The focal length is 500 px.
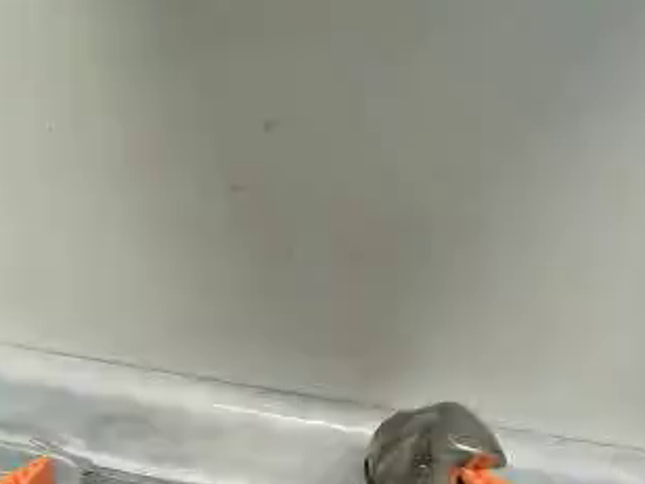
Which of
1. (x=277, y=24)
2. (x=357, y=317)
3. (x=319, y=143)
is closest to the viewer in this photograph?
(x=277, y=24)

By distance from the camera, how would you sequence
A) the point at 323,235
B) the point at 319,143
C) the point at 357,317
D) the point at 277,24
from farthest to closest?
the point at 357,317, the point at 323,235, the point at 319,143, the point at 277,24

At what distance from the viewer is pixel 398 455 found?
0.788ft

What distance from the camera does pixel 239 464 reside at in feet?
1.30

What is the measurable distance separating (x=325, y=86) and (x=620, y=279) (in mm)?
198

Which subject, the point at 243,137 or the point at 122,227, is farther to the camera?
the point at 122,227

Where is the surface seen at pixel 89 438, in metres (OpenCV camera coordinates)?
(-0.212, 0.175, 0.406)

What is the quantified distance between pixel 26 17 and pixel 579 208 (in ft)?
1.01

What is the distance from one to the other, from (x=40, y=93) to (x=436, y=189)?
231mm

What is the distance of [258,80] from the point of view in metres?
0.28

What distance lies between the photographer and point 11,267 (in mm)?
357

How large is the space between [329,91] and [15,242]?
245 mm

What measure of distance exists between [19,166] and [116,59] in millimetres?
103

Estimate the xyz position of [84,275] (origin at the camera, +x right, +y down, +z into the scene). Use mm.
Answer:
(-176, 23, 353)

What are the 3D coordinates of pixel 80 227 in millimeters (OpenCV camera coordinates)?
(-165, -11, 332)

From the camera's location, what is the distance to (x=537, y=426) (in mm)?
374

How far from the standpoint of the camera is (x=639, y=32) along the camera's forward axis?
0.26 meters

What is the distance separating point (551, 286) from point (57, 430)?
409 millimetres

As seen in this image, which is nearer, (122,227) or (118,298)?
(122,227)

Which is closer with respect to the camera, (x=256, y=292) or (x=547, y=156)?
(x=547, y=156)

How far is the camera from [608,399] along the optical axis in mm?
353

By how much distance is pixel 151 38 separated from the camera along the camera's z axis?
27.3 cm

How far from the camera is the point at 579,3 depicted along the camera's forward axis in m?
0.25
